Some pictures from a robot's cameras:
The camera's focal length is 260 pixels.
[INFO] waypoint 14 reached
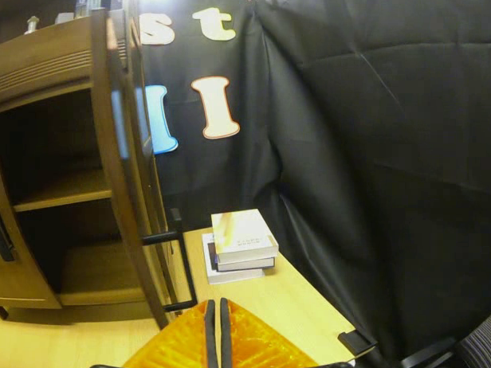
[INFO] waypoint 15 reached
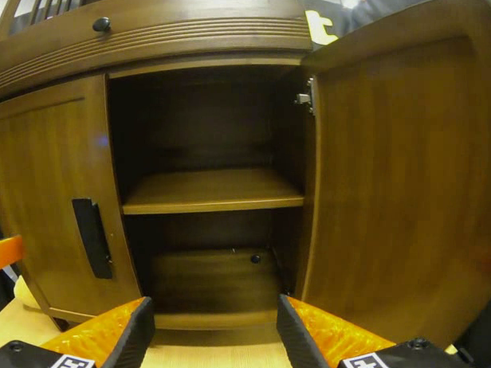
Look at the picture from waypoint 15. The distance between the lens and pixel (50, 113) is 273 mm.
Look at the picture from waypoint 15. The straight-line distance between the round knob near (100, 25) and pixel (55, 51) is 89 mm.
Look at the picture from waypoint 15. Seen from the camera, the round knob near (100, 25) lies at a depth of 241 mm.
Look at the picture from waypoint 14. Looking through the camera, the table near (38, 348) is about 329 mm away.
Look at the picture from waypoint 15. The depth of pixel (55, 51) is 251 mm.
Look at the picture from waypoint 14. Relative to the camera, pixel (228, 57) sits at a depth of 1054 mm.
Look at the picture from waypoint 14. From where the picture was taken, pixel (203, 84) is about 1021 mm away.
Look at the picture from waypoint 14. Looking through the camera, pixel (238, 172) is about 1138 mm away.
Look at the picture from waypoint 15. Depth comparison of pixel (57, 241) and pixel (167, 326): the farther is pixel (167, 326).
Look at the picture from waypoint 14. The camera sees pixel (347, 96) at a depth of 805 mm.
